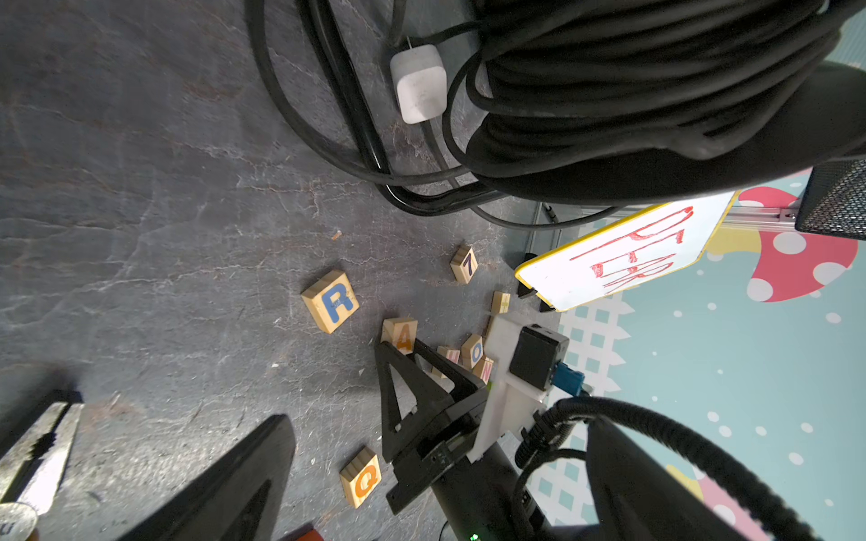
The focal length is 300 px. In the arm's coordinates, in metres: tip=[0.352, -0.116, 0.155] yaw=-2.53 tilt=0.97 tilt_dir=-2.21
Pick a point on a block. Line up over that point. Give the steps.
Block: pixel (329, 297)
Going straight down, the gripper lands at: (241, 325)
Error right in the image ≈ 0.048 m
Error up in the image ≈ 0.006 m
Image right, in the arm's axes = (cos(yaw), sin(yaw)) = (cos(-2.53), sin(-2.53)) = (-0.819, -0.574)
Image up, in the arm's axes = (-sin(yaw), cos(yaw)) = (0.574, -0.819)
Move = error right × image right + error up × image up = 0.048 × (-0.819, -0.574) + 0.006 × (0.574, -0.819) = (-0.036, -0.032) m
Goal = tip + move = (0.352, -0.116) + (-0.036, -0.032) = (0.316, -0.148) m
Distance to move = √((-0.036)² + (-0.032)²) = 0.048 m
Lined up to begin with (within 0.02 m)? 0.048 ≥ 0.02, so no
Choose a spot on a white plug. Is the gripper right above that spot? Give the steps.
White plug: pixel (419, 77)
Going straight down, the gripper lands at: (241, 325)
Error right in the image ≈ 0.112 m
Error up in the image ≈ 0.144 m
Image right, in the arm's axes = (cos(yaw), sin(yaw)) = (cos(-2.53), sin(-2.53)) = (-0.819, -0.574)
Image up, in the arm's axes = (-sin(yaw), cos(yaw)) = (0.574, -0.819)
Move = error right × image right + error up × image up = 0.112 × (-0.819, -0.574) + 0.144 × (0.574, -0.819) = (-0.009, -0.182) m
Goal = tip + move = (0.352, -0.116) + (-0.009, -0.182) = (0.343, -0.298) m
Distance to move = √((-0.009)² + (-0.182)²) = 0.182 m
Lined up (within 0.02 m)? 0.182 ≥ 0.02, so no
